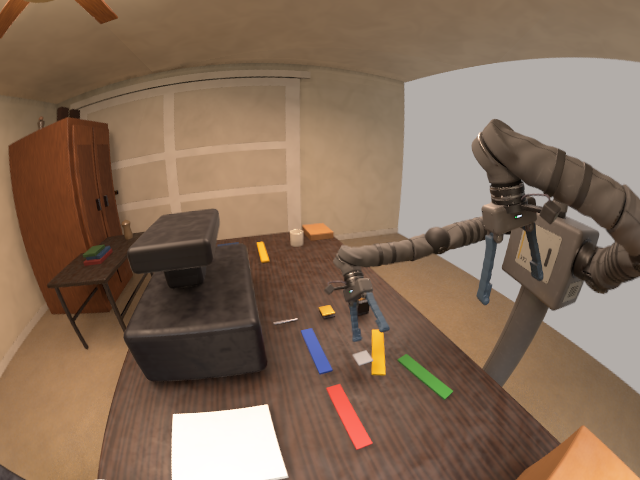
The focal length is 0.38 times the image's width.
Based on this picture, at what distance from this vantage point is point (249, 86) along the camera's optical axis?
2.67 m

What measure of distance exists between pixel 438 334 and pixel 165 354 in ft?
3.11

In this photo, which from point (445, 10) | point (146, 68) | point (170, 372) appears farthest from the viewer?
point (146, 68)

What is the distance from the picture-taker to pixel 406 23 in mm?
1485

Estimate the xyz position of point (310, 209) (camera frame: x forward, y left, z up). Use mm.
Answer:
(3620, 141, 454)

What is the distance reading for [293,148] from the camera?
10.411 ft

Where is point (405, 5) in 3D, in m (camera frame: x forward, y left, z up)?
(1.195, -0.667, 1.829)

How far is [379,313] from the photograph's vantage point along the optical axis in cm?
65.2

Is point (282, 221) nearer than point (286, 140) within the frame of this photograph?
No

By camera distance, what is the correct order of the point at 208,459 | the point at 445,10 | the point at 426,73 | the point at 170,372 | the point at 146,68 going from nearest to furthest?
the point at 208,459
the point at 170,372
the point at 445,10
the point at 146,68
the point at 426,73

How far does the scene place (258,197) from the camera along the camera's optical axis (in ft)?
10.66

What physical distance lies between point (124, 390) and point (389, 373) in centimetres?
88.2

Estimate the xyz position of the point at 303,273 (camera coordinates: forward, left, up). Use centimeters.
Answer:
(131.6, 8.9, -18.2)

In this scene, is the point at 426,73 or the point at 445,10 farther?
the point at 426,73

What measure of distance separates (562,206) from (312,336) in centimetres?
99.7

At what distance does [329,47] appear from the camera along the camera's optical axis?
7.270 feet

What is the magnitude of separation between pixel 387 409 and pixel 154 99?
3.71 meters

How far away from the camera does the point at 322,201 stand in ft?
11.94

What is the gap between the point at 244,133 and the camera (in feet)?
9.47

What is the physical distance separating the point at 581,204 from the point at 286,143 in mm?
3283

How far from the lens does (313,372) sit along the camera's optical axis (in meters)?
0.70

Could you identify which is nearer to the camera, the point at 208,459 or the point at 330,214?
the point at 208,459

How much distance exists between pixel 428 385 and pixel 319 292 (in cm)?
66.1
